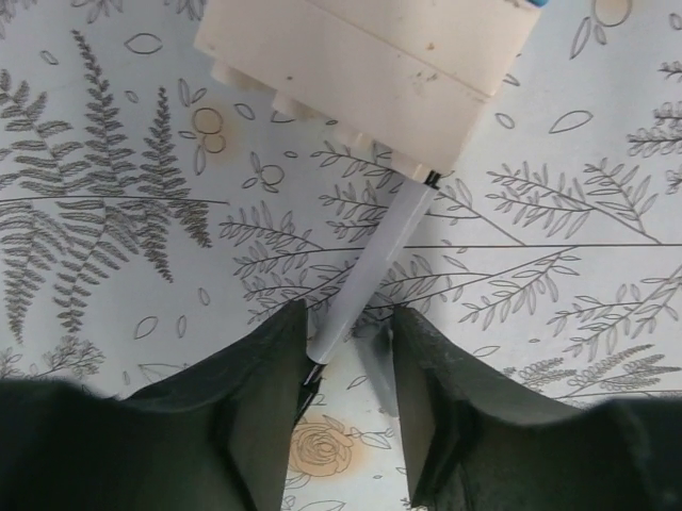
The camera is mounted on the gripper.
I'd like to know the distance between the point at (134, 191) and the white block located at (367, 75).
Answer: Approximately 8.7 centimetres.
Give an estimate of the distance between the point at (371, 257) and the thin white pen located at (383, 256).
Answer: Approximately 0.4 centimetres.
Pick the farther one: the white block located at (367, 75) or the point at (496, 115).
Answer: The point at (496, 115).
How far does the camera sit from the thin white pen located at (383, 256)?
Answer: Approximately 14.3 centimetres.
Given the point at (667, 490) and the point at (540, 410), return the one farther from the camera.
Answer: The point at (540, 410).
